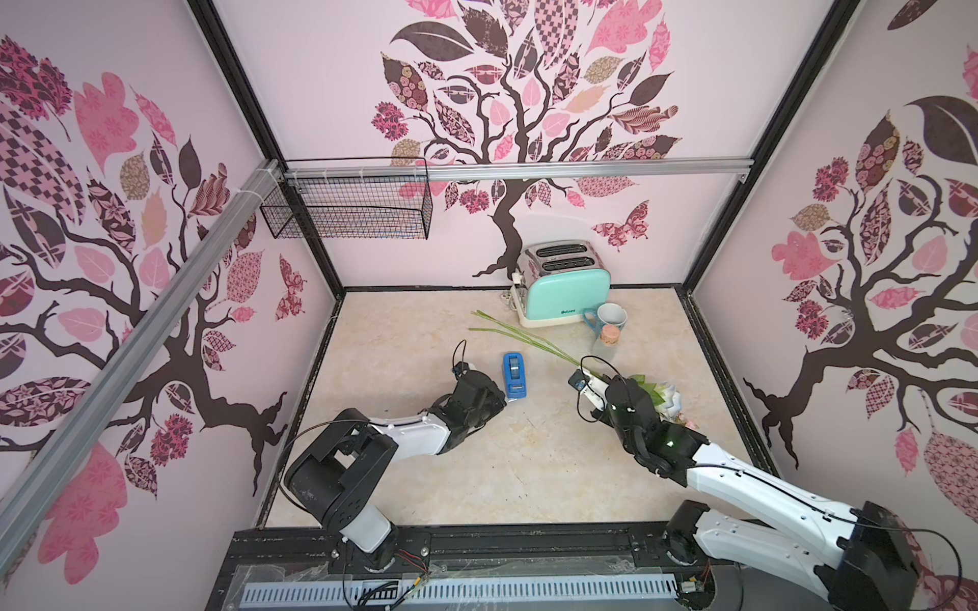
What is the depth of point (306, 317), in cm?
107.6
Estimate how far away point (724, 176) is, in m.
1.003
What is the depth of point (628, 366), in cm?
103.9
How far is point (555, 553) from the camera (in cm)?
76.1
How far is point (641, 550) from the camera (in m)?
0.748
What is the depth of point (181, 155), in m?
0.655
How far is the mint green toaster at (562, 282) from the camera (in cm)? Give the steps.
Actual span ≈ 24.5 cm
Edges: (562, 240), (562, 324)
Apparent span = 324 − 240 = 84 px
Focal length ≈ 370 px
Distance from the camera = focal length × actual span / apparent span = 370 × 24.5 / 84 = 107.9 cm
